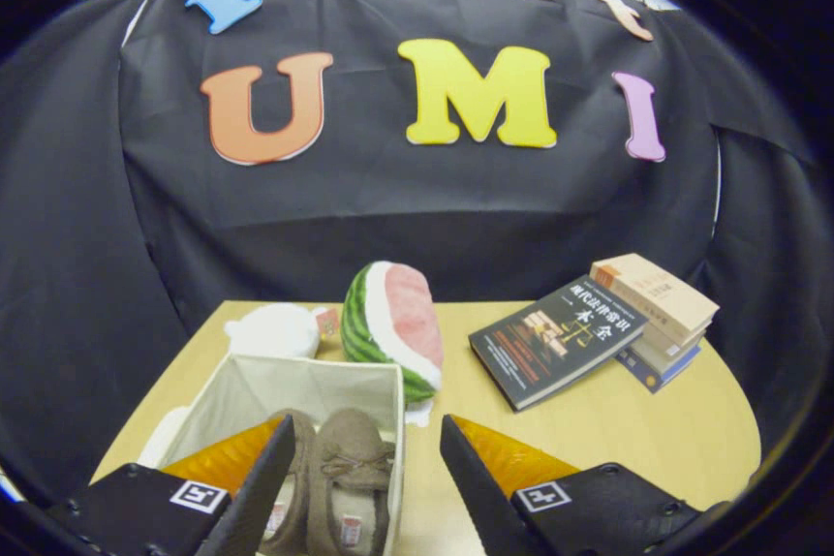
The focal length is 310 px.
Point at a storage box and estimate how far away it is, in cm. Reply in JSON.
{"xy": [256, 385], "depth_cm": 31.4}
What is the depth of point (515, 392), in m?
0.375
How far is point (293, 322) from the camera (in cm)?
44.9
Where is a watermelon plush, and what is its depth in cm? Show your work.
Pixel: (389, 322)
Edge pixels: (343, 342), (438, 324)
Size in pixels = sqrt((438 - 343)**2 + (342 - 324)**2) = 97 px
True size ~ 13.7 cm
Distance from the camera = focal length * true size / size in pixels = 310 * 13.7 / 97 = 43.8 cm
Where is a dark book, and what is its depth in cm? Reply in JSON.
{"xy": [566, 334], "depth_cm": 41.4}
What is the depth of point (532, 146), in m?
0.592
